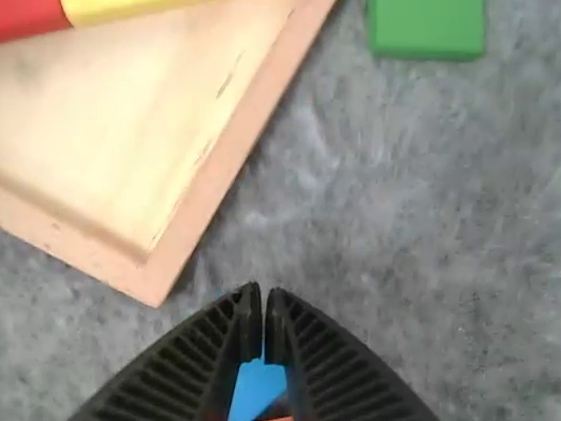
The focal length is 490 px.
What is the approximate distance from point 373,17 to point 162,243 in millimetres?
98

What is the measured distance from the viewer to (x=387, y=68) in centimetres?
16.5

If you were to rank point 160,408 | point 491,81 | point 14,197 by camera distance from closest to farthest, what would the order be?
point 160,408 → point 14,197 → point 491,81

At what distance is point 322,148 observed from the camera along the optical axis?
162 mm

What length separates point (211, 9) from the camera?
6.28 inches

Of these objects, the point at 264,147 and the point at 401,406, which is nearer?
the point at 401,406

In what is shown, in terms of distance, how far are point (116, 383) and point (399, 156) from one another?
0.115 metres

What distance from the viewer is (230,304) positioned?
0.395ft

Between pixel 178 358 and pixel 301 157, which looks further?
pixel 301 157

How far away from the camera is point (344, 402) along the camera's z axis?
0.089 meters

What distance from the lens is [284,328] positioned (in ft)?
0.378

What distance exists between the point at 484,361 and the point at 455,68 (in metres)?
0.101

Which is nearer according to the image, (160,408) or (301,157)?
(160,408)

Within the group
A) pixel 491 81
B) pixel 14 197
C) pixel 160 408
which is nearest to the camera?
pixel 160 408

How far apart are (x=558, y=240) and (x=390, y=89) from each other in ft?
0.262

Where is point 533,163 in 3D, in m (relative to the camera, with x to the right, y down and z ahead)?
(0.089, -0.016, 0.172)

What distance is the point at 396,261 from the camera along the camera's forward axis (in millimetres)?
165

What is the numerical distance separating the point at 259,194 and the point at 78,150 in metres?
0.059

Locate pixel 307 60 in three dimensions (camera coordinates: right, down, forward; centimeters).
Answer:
(0.9, -4.9, 16.2)

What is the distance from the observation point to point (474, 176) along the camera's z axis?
0.169 m

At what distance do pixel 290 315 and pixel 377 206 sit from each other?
0.198 ft

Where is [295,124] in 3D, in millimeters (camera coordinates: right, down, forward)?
(5, -29, 161)

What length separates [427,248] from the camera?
16.7 cm
